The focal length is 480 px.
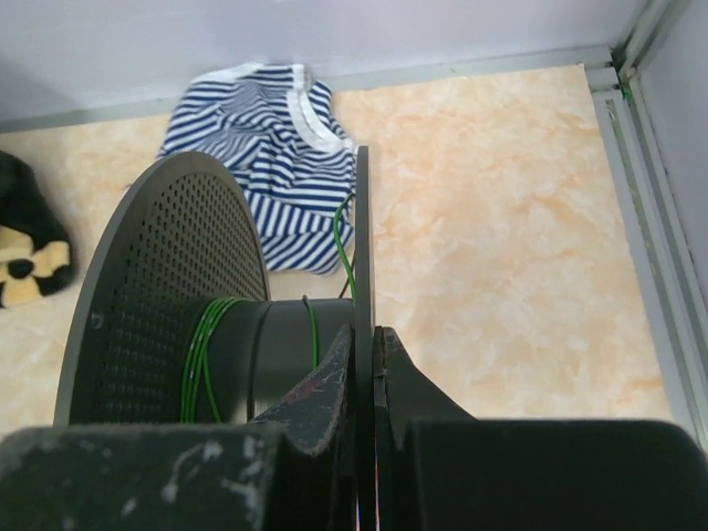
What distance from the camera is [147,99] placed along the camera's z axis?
22.19 inches

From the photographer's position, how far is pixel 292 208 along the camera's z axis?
0.436m

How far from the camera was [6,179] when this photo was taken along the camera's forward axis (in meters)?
0.492

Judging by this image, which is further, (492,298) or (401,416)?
(492,298)

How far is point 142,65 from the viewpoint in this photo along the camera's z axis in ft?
1.734

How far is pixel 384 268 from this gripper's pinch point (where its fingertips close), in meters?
0.307

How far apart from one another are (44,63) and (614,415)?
25.79 inches

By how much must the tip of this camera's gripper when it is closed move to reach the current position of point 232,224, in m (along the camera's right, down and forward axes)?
(-0.056, -0.039, 0.056)

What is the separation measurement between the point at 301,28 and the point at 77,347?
1.496 feet

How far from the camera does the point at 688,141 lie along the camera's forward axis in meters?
0.456

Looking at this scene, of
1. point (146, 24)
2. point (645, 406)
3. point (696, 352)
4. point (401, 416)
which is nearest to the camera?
point (401, 416)

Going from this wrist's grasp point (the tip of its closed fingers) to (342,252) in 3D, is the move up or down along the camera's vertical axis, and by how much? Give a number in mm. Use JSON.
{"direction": "up", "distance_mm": 33}

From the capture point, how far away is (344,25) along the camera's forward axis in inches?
19.16

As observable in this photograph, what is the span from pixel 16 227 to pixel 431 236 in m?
0.418

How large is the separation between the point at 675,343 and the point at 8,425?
0.616m

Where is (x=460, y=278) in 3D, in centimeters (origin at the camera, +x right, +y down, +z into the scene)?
(10.0, 1.2, 44.2)

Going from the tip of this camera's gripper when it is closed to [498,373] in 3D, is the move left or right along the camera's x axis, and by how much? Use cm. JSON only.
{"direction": "right", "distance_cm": 12.1}

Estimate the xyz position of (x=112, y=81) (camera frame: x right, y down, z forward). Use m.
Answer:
(-0.267, -0.204, 0.547)

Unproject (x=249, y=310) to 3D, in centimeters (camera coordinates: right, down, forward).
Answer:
(-3.9, 1.7, 18.1)

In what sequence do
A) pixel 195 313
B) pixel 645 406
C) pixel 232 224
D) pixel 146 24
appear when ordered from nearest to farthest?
pixel 195 313 → pixel 232 224 → pixel 645 406 → pixel 146 24

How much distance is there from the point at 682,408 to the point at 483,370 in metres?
0.172

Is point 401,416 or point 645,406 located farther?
point 645,406

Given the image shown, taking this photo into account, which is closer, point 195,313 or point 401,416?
point 401,416

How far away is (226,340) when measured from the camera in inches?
6.72

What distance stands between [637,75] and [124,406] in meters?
0.597

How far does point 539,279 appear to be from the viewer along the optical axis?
432 mm

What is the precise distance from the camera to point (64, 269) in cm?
47.5
